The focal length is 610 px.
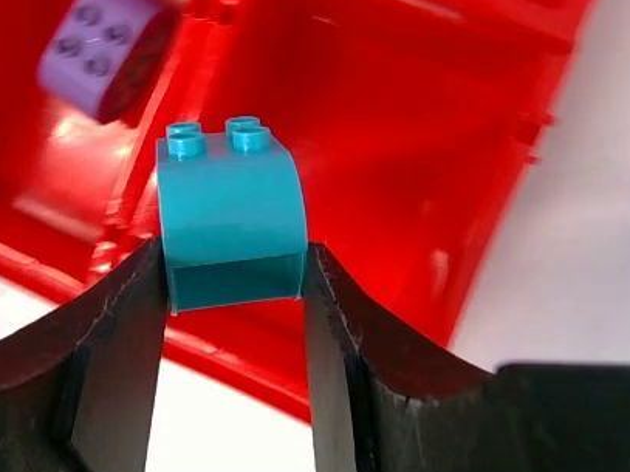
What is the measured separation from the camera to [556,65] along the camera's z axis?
0.201 m

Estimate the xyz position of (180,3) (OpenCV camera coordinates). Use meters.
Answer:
(-0.065, -0.112, 0.279)

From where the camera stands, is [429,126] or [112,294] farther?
[429,126]

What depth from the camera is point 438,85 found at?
0.278m

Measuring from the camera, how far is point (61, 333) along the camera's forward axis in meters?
0.088

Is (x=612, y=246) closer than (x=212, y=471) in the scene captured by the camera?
Yes

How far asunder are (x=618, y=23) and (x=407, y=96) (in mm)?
96

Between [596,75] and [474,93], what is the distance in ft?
0.177

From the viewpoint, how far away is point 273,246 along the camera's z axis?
136 millimetres

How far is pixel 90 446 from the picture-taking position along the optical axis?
8.1 cm

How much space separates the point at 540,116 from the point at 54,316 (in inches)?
6.60

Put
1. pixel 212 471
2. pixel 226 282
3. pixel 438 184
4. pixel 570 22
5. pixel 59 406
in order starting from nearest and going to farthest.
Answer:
pixel 59 406
pixel 226 282
pixel 570 22
pixel 438 184
pixel 212 471

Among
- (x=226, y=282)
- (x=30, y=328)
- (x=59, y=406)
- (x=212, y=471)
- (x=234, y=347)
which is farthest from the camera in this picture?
(x=212, y=471)

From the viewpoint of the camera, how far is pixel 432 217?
0.283 metres

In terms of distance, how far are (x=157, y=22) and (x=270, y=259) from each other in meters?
0.160

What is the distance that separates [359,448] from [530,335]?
0.247 metres

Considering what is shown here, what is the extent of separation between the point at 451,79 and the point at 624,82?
0.075 meters

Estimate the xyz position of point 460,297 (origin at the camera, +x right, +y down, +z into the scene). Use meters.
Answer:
(0.049, 0.021, 0.214)

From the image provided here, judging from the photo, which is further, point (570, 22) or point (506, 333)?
point (506, 333)

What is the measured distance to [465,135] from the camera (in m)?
0.279

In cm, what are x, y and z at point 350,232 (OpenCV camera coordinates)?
(1.6, -0.2, 28.9)

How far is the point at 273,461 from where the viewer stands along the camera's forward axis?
30.8 centimetres

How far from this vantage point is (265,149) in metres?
0.150
